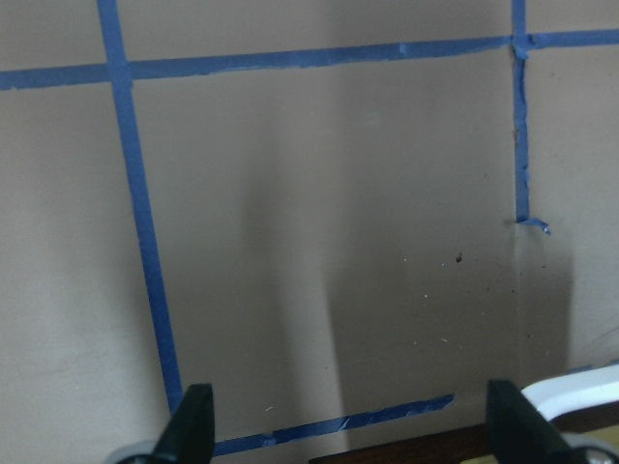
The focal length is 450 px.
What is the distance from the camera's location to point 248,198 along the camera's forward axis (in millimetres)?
272

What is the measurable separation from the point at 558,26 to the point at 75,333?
358 mm

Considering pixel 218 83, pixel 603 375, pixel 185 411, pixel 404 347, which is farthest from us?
pixel 404 347

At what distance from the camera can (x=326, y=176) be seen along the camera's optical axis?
27.8 cm

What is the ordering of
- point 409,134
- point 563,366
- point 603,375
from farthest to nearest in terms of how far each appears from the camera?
point 563,366
point 409,134
point 603,375

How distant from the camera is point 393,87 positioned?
0.908 ft

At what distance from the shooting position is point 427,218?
293 mm

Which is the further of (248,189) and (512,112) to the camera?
(512,112)

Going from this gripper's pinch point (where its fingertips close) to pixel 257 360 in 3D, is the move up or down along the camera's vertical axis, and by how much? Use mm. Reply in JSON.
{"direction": "down", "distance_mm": 24}

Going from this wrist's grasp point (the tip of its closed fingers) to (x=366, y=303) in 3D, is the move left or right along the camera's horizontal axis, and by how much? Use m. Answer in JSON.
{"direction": "right", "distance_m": 0.023}

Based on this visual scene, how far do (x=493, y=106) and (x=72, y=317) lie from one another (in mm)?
291

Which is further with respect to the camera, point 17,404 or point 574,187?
point 574,187

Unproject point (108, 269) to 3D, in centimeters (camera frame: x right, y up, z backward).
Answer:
(-12.0, -2.1, -26.4)

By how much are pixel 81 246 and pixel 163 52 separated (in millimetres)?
121

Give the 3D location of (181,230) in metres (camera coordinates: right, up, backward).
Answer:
(-0.078, 0.002, -0.268)

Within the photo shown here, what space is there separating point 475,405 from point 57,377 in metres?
0.276

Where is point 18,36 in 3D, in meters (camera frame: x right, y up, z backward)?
(-0.157, 0.106, -0.238)

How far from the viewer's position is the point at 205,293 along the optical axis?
0.904 ft

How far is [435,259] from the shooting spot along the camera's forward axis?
11.74 inches

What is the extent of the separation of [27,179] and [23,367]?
11.1 centimetres

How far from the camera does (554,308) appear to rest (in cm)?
32.0

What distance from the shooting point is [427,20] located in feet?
0.900

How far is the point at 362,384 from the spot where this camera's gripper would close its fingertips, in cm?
15.0

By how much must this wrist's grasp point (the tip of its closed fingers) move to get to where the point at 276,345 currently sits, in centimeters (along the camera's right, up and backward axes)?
(-3.6, -1.4, -12.8)

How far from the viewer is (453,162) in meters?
0.290

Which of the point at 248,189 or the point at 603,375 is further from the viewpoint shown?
the point at 248,189

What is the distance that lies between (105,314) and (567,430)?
0.268 m
